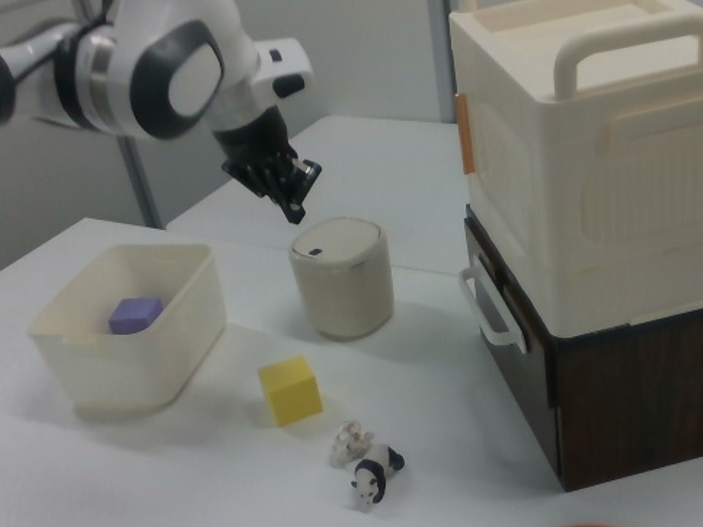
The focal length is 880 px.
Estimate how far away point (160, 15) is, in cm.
77.0
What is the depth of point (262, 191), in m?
1.03
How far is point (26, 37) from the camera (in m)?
0.81
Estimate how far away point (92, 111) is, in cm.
79.0
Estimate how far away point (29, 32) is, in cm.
80.9
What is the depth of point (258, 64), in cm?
88.2
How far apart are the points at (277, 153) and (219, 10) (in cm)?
17.8
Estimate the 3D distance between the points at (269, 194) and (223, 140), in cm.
11.2
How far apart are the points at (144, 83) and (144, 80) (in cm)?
0.2
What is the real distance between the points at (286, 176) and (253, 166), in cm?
3.8
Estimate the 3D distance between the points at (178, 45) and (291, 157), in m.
0.22
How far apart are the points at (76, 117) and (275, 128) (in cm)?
20.5
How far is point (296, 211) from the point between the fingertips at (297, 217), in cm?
2.4
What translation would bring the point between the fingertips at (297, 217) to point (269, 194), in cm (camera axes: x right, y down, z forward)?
-2.6, -2.2, -4.2
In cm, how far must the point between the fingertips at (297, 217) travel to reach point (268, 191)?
5.8
